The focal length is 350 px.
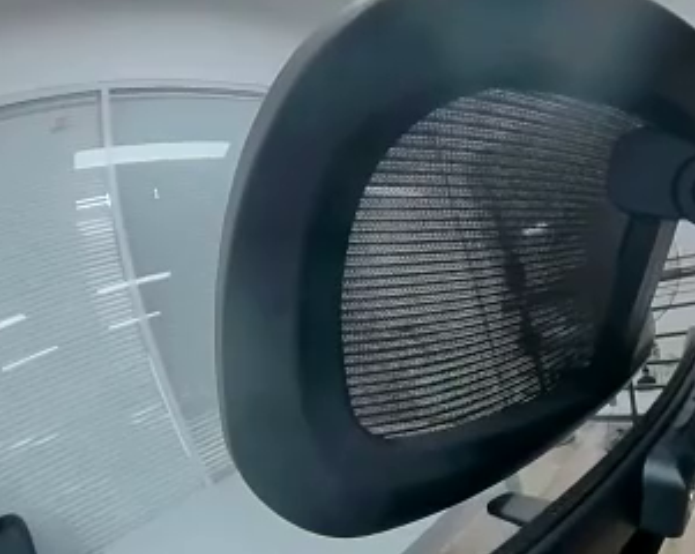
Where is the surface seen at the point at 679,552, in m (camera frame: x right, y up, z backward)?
(1.079, -0.865, -0.546)

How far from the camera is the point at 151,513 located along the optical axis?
0.98 m

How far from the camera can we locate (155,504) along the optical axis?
39.44 inches

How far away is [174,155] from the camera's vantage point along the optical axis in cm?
144.6

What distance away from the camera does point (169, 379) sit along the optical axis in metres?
1.19

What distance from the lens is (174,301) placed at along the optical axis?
1289mm

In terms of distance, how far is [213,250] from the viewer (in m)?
1.43

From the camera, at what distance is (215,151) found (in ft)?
5.08

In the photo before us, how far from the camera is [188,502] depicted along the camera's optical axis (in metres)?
1.01

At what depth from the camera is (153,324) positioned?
122.5 centimetres

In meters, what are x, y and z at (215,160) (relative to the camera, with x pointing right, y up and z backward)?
(-0.546, 0.490, -1.535)

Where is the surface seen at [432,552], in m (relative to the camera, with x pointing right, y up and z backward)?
(0.114, -0.440, -0.432)
